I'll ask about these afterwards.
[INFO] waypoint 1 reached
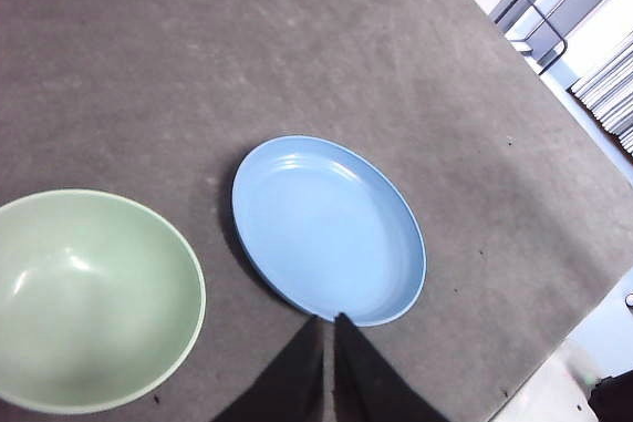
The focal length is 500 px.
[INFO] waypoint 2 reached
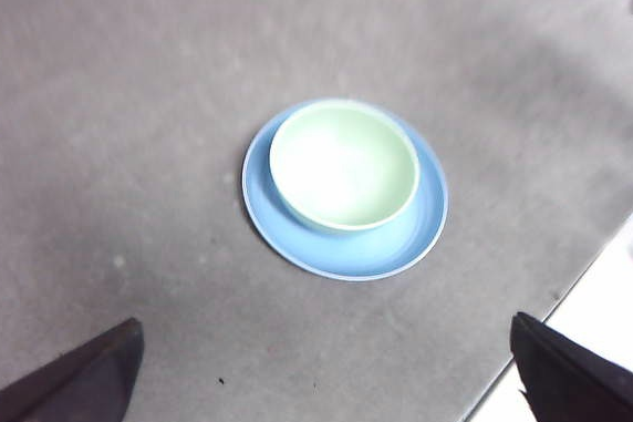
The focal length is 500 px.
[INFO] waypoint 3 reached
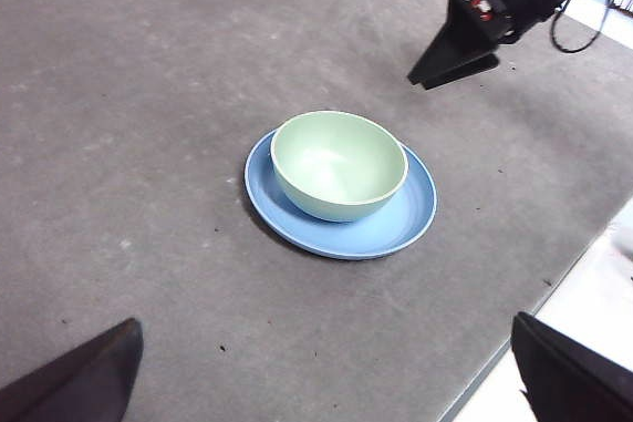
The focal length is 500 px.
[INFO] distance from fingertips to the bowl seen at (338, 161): 45cm
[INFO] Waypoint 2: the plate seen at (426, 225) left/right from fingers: right by 9cm
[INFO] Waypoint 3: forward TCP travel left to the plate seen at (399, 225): 37cm
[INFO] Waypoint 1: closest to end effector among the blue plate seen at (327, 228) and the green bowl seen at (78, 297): the green bowl
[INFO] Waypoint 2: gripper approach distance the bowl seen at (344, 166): 40cm
